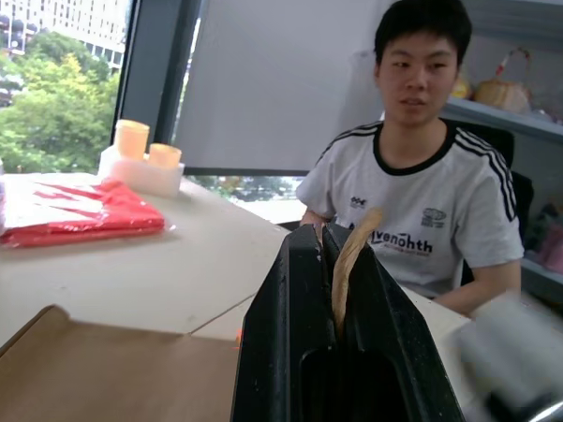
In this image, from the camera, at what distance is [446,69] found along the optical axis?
678mm

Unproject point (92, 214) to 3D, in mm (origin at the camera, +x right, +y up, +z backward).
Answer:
(-260, -5, -504)

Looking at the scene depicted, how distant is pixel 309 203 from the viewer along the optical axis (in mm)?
1000

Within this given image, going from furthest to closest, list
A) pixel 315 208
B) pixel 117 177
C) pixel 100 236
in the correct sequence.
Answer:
pixel 315 208 → pixel 117 177 → pixel 100 236

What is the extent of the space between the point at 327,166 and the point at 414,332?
90.6 cm

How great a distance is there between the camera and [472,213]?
0.733m

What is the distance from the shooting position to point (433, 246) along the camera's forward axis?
0.785 m

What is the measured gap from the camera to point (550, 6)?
0.940 m

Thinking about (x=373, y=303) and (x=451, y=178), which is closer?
(x=373, y=303)

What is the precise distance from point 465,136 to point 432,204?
164mm

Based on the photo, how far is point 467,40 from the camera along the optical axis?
667 mm

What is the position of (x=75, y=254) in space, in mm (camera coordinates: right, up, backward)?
(-257, -54, -454)

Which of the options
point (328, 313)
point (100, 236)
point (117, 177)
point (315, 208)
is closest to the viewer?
point (328, 313)

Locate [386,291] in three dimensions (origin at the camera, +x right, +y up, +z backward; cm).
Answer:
(1.9, -1.4, -6.5)

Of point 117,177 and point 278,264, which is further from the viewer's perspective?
point 117,177

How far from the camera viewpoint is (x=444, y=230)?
30.29 inches

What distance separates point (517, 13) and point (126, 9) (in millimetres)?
1107

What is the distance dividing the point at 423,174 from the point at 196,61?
2.225ft

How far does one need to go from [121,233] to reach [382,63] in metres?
0.572

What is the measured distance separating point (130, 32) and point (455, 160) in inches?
36.41

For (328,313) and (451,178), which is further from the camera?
(451,178)

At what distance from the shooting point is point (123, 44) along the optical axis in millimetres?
1073

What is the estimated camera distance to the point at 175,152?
728 mm
